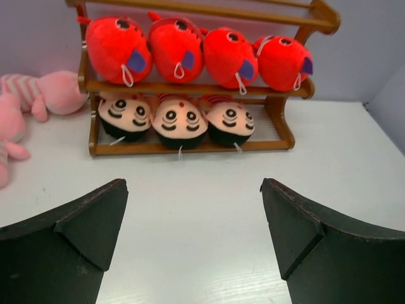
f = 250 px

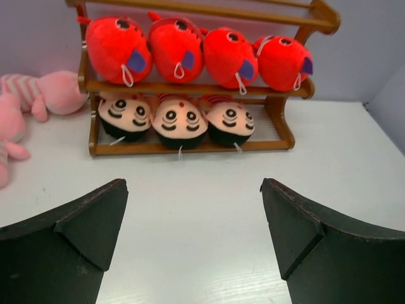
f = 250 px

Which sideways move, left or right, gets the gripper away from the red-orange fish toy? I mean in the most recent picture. left
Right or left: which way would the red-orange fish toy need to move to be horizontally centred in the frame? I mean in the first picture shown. left
